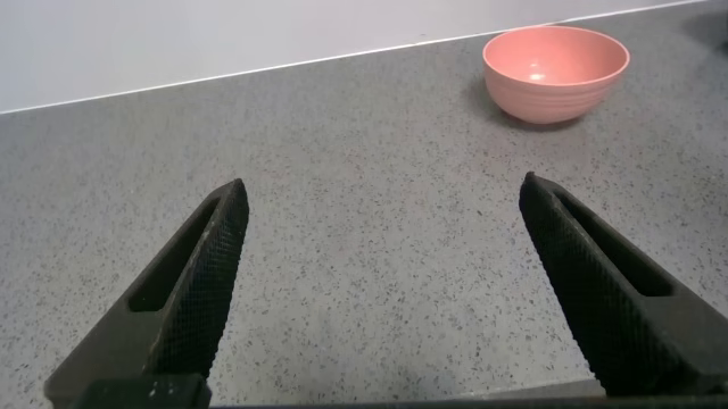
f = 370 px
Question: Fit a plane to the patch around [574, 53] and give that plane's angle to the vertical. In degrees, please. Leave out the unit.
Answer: 23

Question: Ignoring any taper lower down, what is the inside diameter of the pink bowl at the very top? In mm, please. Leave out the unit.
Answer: 135

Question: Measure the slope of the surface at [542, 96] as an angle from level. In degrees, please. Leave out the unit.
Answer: 74

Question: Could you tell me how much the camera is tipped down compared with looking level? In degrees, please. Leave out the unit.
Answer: 45

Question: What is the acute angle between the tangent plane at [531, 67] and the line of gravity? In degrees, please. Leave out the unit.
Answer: 35

